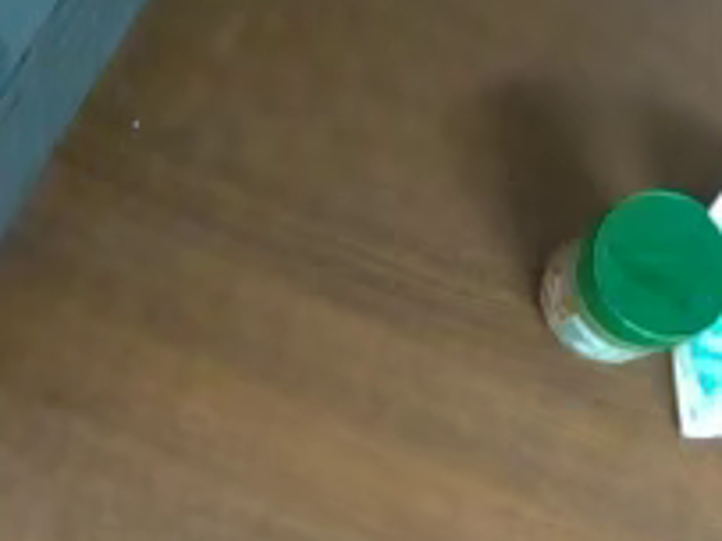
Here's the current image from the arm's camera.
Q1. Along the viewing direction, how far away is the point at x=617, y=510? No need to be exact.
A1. 55 cm.

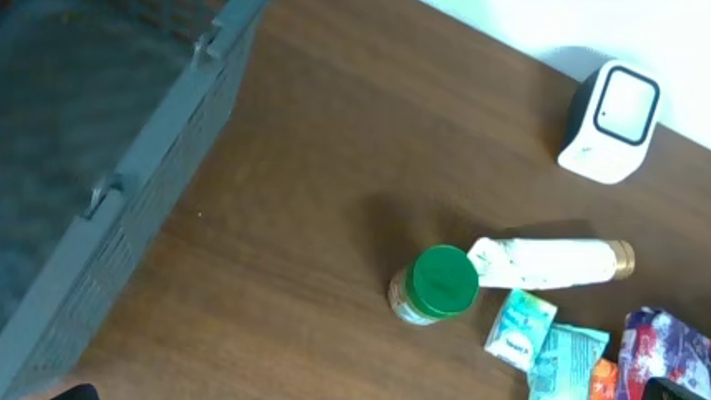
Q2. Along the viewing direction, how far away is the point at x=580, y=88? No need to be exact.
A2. 70 cm.

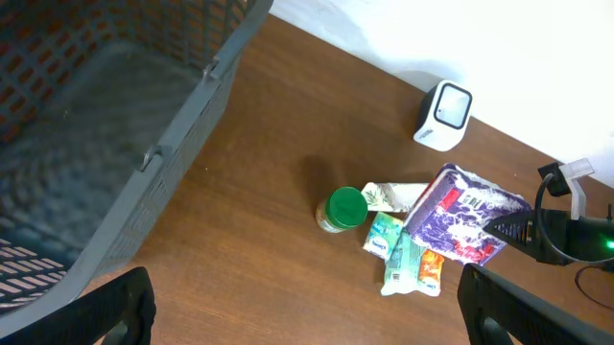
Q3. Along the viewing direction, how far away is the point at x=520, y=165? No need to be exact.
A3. 75 cm.

